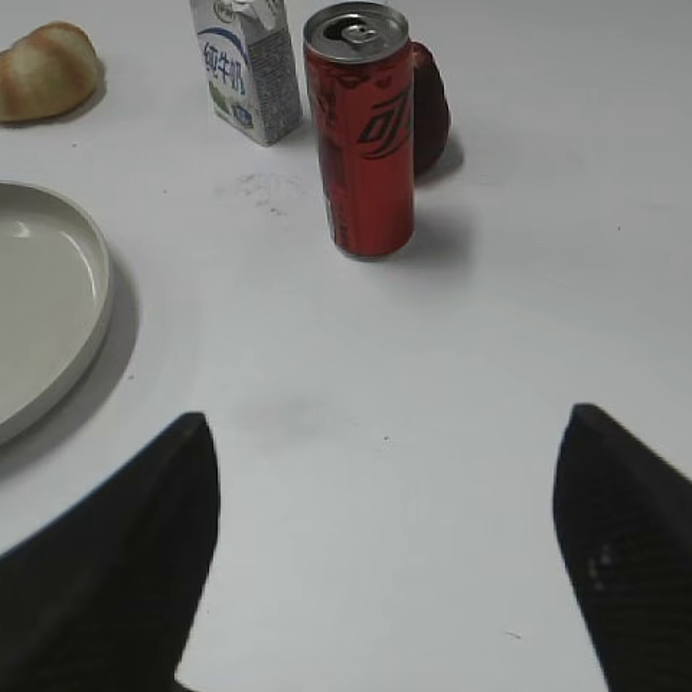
Input: Estimate how much forward motion is left before the fingertips draw even with the cola. Give it in millimetres.
Output: 272 mm
Input: How far should you strafe to line up with the red fruit? Give it in millimetres.
Output: 30 mm right
Input: Do we move right or left to line up with the plate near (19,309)?
Output: Left
Input: From what the wrist cam shows, up or down to be dead-on the cola?
Output: Up
Input: What is the remaining forward travel for the fingers to reach the red fruit? Give it in millimetres.
Output: 365 mm
